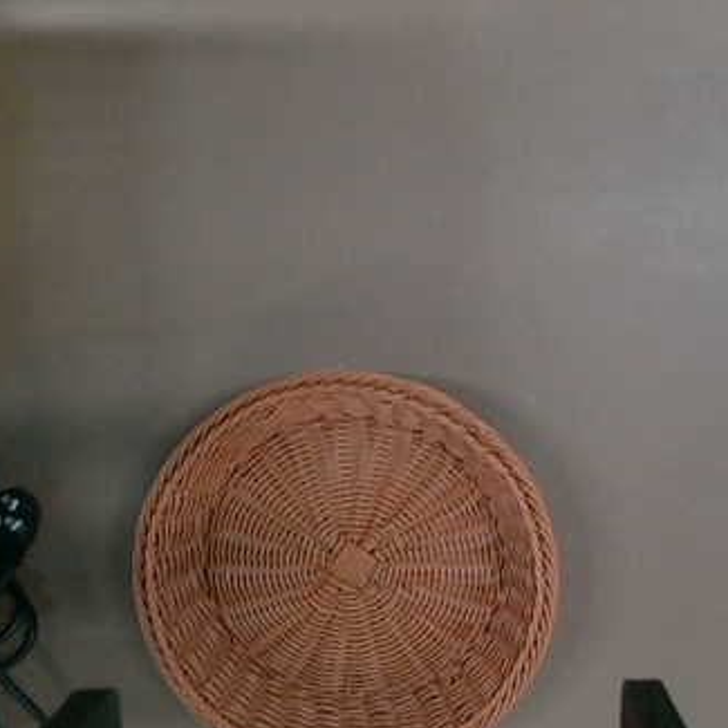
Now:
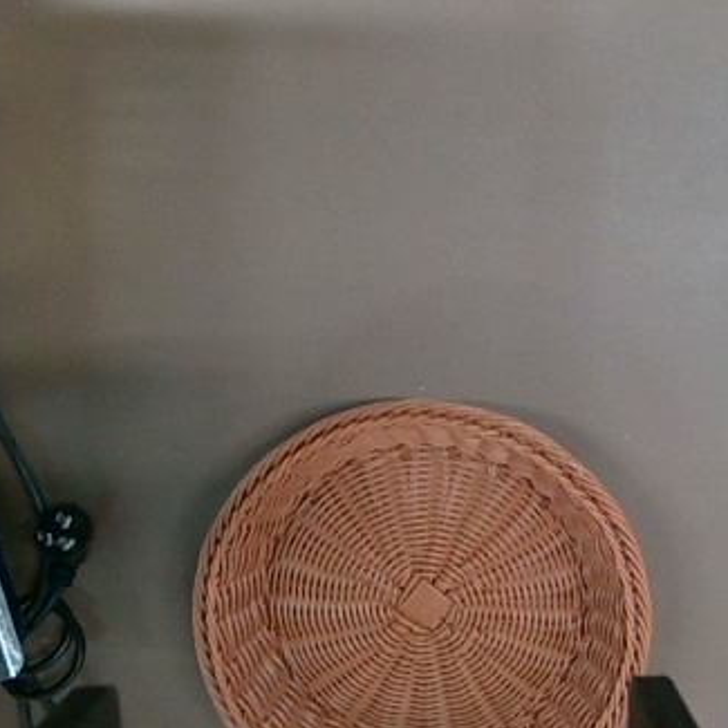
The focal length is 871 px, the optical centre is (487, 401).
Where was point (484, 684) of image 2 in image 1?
[413, 638]
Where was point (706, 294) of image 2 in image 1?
[596, 264]
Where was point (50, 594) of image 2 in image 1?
[1, 574]
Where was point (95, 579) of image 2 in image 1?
[43, 558]
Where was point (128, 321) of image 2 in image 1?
[64, 314]
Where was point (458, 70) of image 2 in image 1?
[355, 70]
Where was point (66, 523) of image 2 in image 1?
[12, 504]
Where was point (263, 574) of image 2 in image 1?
[200, 545]
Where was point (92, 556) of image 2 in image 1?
[40, 537]
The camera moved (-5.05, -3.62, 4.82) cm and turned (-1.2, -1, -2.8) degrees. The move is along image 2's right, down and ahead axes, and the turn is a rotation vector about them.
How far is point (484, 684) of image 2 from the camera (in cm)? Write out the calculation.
Match in image 1: (413, 638)
Lens distortion: small
Without the rotation = (413, 638) rotated by (1.2, 1, 2.8) degrees = (418, 615)
Shift in y = 615 − 684 = -69 px
Pixels from centre = 615 − 401 = 214 px
Depth = (focal length × move down − pixels from centre × move ahead) ÷ shift = (871 × (-3.62) − 214 × 4.82) ÷ (-69) = (-3153.02 − 1031.48) ÷ (-69) = -4184.5 ÷ (-69) = 60.6 cm
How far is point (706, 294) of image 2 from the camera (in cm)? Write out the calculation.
Match in image 1: (596, 264)
Lens distortion: small
Without the rotation = (596, 264) rotated by (1.2, 1, 2.8) degrees = (619, 251)
Shift in x = 619 − 706 = -87 px
Pixels from centre = 619 − 487 = 132 px
Depth = (focal length × move right − pixels from centre × move ahead) ÷ shift = (871 × (-5.05) − 132 × 4.82) ÷ (-87) = (-4398.55 − 636.24) ÷ (-87) = -5034.79 ÷ (-87) = 57.9 cm
